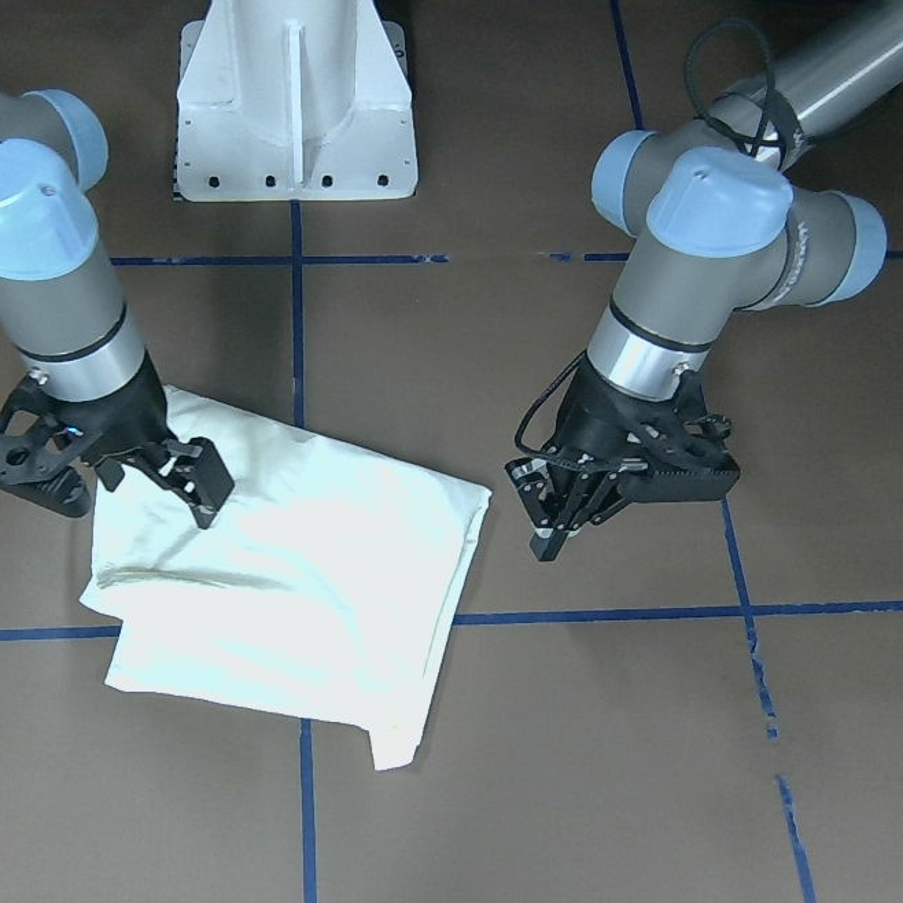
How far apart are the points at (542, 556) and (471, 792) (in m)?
0.203
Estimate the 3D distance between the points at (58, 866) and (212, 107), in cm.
79.6
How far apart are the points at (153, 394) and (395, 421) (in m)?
0.322
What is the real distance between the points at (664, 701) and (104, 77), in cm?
91.0
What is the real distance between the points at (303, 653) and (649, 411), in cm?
35.2
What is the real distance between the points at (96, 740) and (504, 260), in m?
0.631
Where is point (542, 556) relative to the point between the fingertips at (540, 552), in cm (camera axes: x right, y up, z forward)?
-0.1, -0.3, -1.5
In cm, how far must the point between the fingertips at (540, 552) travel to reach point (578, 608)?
9.5
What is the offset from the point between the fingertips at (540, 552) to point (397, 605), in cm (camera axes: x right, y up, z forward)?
-11.8, -4.8, 2.8
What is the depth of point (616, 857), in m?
0.763
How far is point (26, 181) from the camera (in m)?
0.502
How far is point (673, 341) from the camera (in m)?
0.613
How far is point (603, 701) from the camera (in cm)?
81.7
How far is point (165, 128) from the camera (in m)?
1.069
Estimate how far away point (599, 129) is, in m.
1.096
